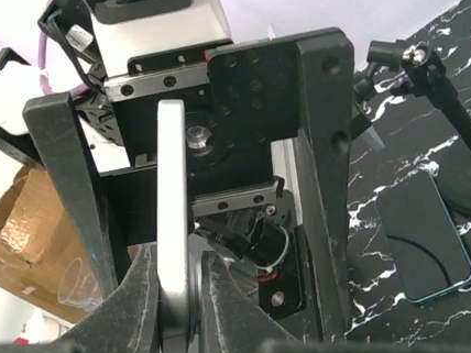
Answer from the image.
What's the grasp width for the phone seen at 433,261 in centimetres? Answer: 7.1 centimeters
